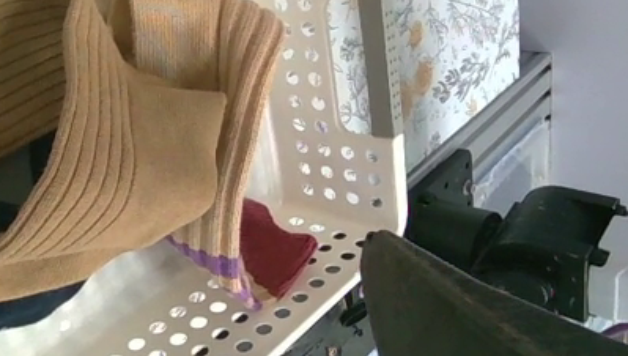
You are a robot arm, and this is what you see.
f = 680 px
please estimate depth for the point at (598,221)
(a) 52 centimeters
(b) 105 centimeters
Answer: a
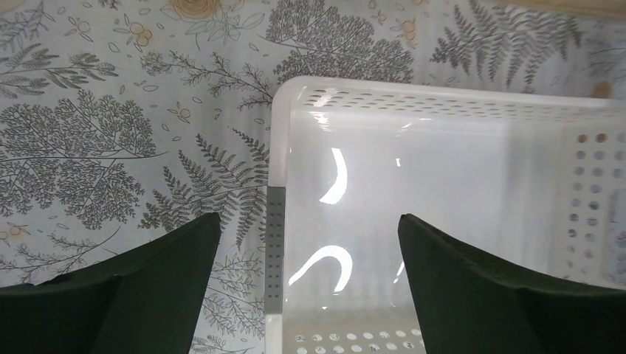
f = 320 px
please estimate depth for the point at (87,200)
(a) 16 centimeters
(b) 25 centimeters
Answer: b
